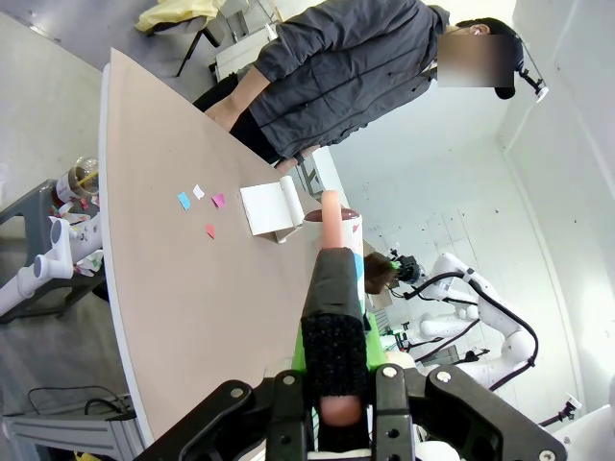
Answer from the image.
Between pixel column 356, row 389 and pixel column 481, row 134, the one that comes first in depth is pixel column 356, row 389.
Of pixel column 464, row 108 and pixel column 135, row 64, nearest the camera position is pixel column 135, row 64.
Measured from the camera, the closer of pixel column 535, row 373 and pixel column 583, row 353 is pixel column 583, row 353.
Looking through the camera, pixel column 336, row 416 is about 0.10 m away.
